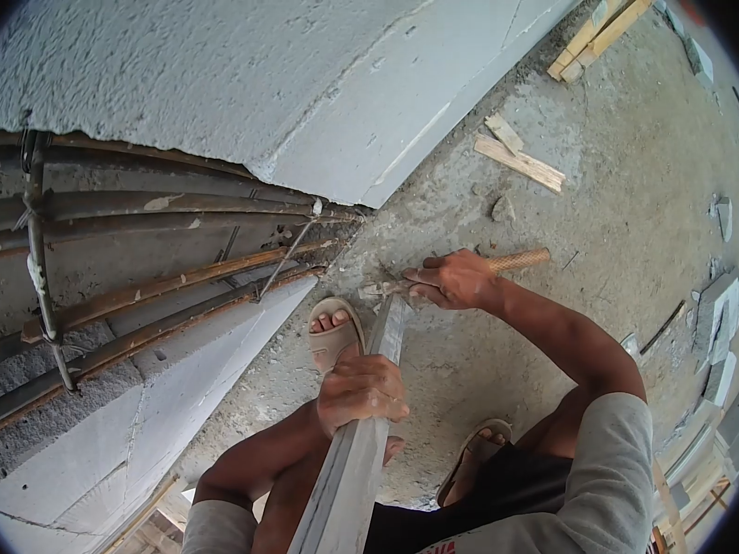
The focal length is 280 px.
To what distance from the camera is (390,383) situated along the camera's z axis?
9.81 inches

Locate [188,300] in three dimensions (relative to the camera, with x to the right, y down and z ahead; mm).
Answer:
(-193, 25, 257)

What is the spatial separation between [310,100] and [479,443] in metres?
0.676

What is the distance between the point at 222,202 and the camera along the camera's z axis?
12.1 centimetres

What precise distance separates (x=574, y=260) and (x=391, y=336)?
0.400 m

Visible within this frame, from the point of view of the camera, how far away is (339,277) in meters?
0.553

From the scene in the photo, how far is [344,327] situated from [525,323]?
33.0 centimetres

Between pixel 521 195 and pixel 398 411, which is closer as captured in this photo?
pixel 398 411

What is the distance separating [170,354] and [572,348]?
440 mm

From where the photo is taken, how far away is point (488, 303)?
38.3 cm

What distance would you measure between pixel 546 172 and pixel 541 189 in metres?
0.035

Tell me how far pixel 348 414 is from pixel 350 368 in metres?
0.053

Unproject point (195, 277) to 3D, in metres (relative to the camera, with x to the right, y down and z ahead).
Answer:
(-0.104, 0.000, 0.147)

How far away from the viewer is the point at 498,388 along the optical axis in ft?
1.750

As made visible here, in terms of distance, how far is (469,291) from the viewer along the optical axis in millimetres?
395

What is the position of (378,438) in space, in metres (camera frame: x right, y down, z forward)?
(0.009, 0.137, 0.213)

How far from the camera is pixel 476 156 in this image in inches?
18.28

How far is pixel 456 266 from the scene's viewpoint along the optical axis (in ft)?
1.319

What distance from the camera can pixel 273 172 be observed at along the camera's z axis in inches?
4.78
